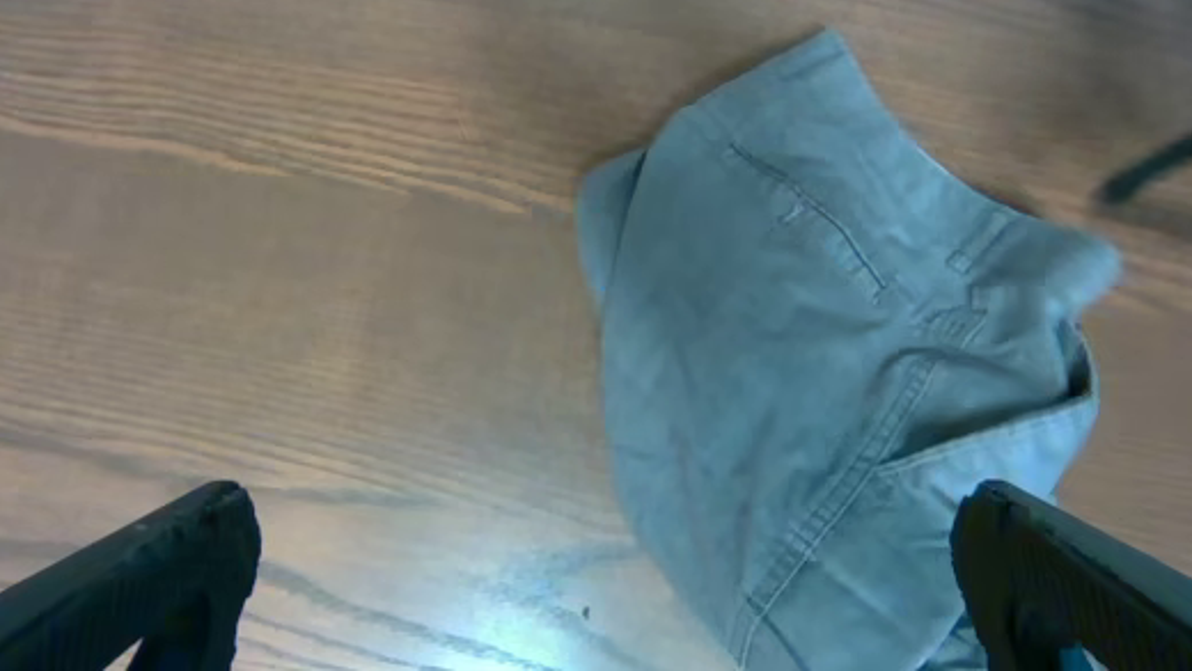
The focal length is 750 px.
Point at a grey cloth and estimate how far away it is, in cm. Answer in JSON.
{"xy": [847, 372], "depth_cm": 41.6}
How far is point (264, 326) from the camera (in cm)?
46.1
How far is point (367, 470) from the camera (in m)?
0.440
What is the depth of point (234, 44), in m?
0.511
